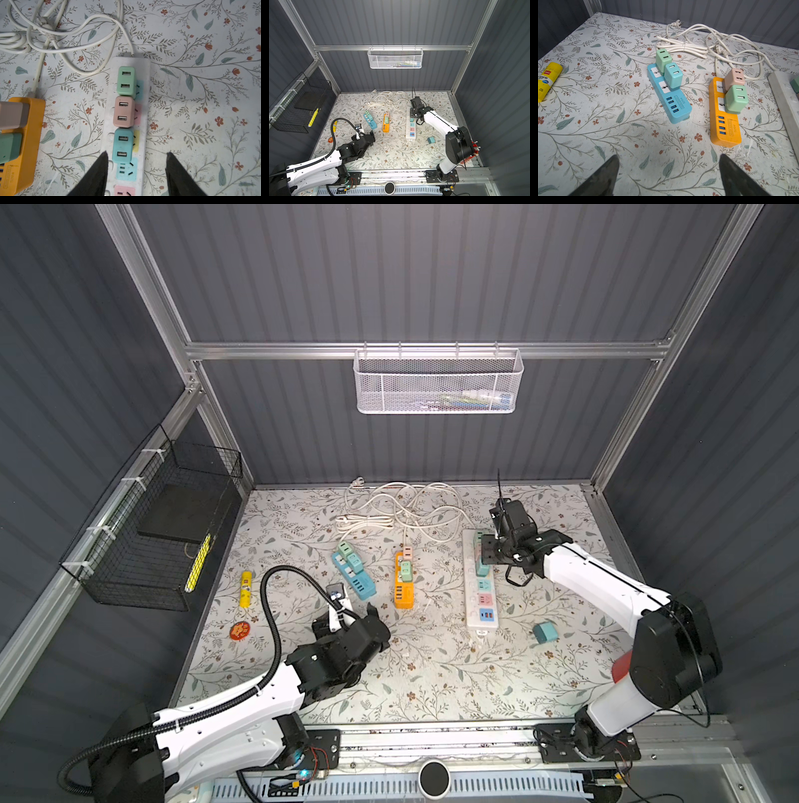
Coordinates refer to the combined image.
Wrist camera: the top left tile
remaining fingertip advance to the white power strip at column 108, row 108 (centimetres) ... 10.8
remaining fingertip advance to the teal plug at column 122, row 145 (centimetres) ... 4.0
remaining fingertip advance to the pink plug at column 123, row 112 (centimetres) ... 6.4
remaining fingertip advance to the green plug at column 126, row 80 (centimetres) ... 8.9
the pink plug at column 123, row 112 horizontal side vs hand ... left
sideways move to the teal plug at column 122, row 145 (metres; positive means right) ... -0.018
